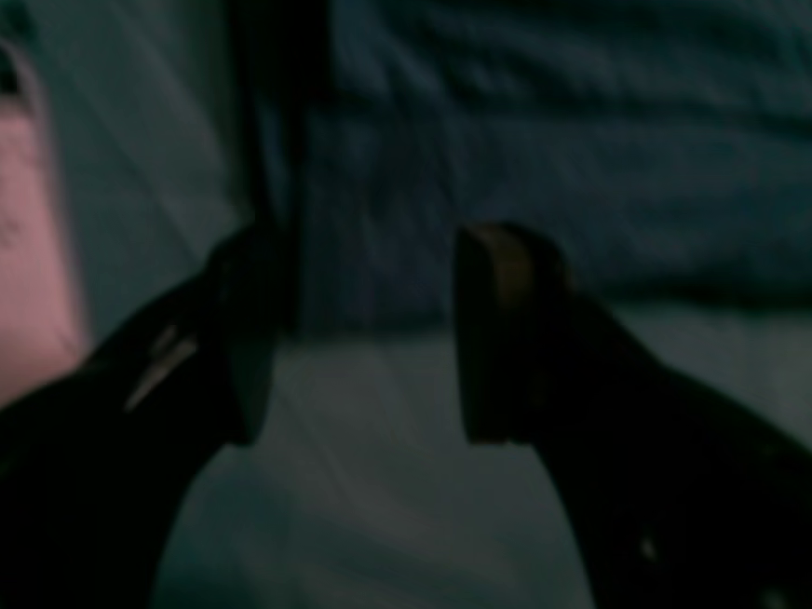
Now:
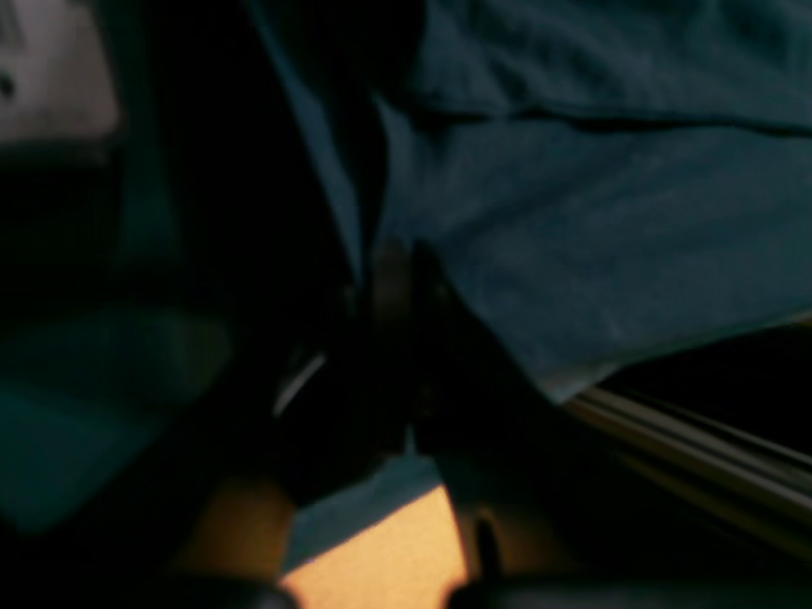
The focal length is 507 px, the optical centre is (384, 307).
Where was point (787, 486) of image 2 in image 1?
out of view
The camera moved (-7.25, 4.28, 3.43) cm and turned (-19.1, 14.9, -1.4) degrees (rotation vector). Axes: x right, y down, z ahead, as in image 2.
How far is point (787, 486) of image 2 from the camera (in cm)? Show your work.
Match in image 1: out of view, so can't triangulate
Depth by eye ≈ 28.1 cm
